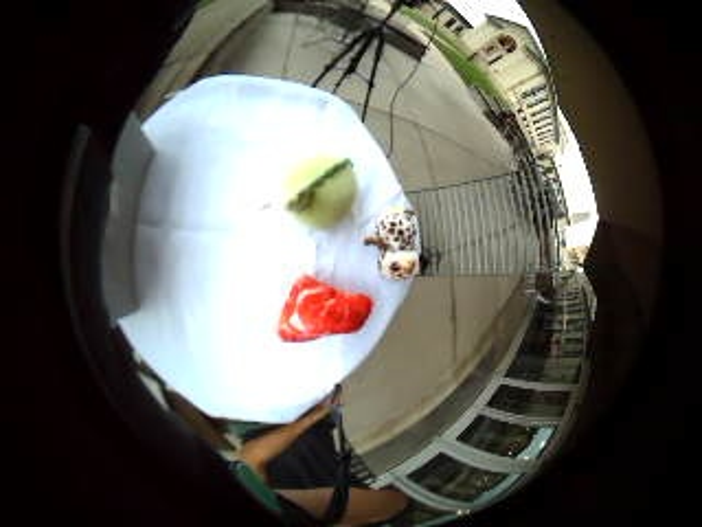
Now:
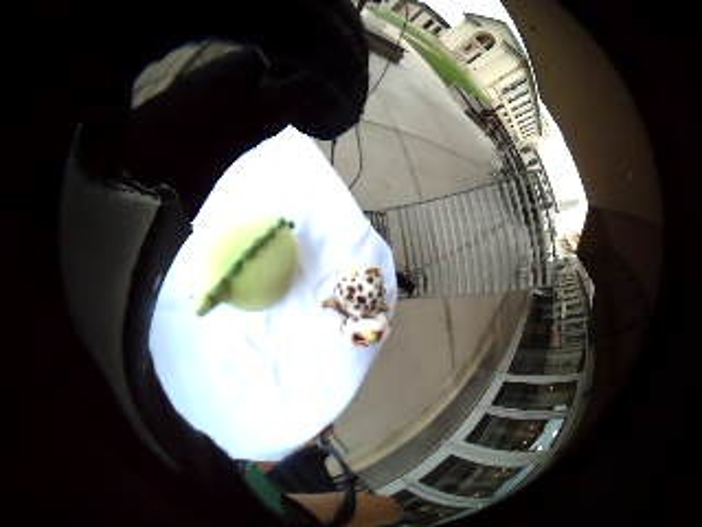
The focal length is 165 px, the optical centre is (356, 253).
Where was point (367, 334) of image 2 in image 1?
[403, 263]
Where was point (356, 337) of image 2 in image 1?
[393, 267]
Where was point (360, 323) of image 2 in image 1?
[398, 255]
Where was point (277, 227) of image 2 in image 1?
[346, 162]
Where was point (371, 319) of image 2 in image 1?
[407, 252]
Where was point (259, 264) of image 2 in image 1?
[337, 183]
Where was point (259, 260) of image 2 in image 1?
[335, 181]
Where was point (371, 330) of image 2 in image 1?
[407, 260]
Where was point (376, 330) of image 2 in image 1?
[411, 260]
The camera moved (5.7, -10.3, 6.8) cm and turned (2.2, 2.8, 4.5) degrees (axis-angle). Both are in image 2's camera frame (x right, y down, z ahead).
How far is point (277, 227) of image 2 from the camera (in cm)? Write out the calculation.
Match in image 1: (346, 162)
Lens distortion: too large to triangulate
Depth by eye ≈ 17.9 cm
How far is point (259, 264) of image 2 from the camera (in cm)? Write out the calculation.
Match in image 1: (337, 183)
Lens distortion: too large to triangulate
Depth by eye ≈ 16.3 cm
